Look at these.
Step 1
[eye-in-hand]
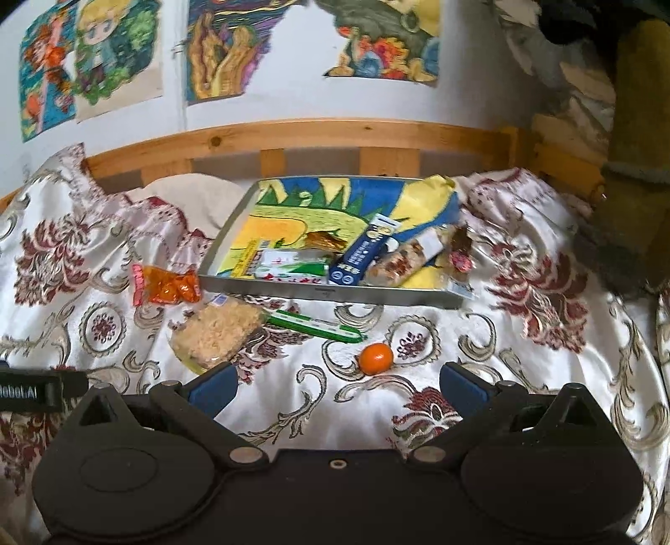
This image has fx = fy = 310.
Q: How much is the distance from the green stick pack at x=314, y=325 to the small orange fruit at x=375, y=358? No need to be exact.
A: 88 millimeters
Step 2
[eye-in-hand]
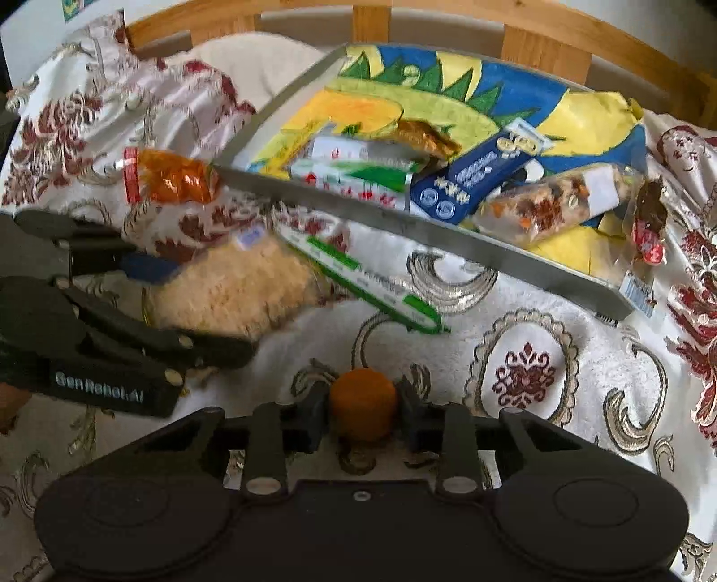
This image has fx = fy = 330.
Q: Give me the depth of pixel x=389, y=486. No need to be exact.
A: 58 millimeters
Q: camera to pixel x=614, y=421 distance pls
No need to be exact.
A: 127 millimeters
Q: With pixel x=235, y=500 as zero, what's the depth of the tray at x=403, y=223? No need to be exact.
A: 160 millimeters
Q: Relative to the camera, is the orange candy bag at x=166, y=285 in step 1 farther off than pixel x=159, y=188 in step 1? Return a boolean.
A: false
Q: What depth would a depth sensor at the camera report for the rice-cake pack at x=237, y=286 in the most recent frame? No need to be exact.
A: 183 millimeters
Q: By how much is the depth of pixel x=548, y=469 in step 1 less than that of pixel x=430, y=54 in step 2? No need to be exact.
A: 256 millimeters
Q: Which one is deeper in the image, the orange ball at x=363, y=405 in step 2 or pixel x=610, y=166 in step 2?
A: pixel x=610, y=166 in step 2
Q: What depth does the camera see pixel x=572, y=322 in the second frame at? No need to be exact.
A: 167 millimeters
